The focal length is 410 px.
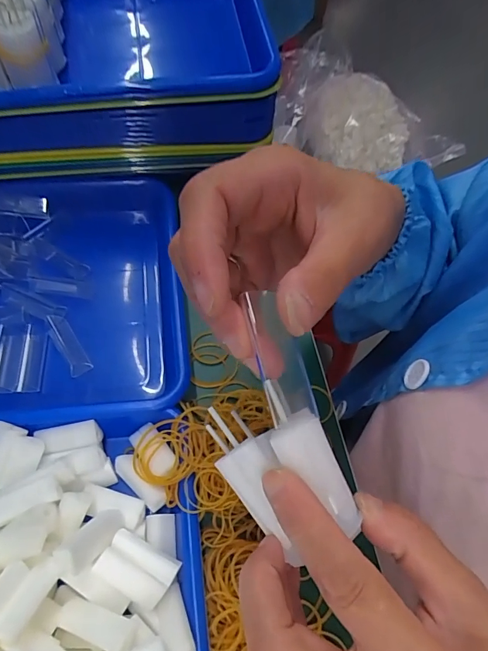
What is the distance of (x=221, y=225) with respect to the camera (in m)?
0.14

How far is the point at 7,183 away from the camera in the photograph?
16.12 inches

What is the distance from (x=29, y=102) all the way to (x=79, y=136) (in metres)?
0.04

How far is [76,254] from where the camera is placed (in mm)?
399

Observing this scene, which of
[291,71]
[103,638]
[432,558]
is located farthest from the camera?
[291,71]

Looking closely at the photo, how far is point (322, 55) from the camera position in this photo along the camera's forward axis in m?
1.57

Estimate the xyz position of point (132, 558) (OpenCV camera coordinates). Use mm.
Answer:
(-70, 145, 230)

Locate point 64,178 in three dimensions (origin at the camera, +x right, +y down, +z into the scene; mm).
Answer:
(-173, -134, 415)

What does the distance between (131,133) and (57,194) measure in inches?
3.61

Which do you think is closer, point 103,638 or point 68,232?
point 103,638

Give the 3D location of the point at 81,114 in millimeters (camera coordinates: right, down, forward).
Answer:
(-139, -172, 378)

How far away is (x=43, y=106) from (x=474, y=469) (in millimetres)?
413

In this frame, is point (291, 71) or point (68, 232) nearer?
point (68, 232)

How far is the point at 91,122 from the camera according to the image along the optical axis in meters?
0.39

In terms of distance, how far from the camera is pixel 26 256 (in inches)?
14.91

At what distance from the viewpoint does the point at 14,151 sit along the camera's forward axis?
391mm

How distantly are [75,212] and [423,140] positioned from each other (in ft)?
4.86

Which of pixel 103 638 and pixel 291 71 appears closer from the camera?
pixel 103 638

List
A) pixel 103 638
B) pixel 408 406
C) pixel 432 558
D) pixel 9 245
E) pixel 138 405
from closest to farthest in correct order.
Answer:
pixel 432 558 → pixel 103 638 → pixel 408 406 → pixel 138 405 → pixel 9 245

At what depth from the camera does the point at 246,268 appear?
0.19 meters

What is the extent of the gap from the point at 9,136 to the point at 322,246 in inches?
13.37

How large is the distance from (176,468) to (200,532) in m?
0.05

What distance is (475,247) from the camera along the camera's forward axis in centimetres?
28.6
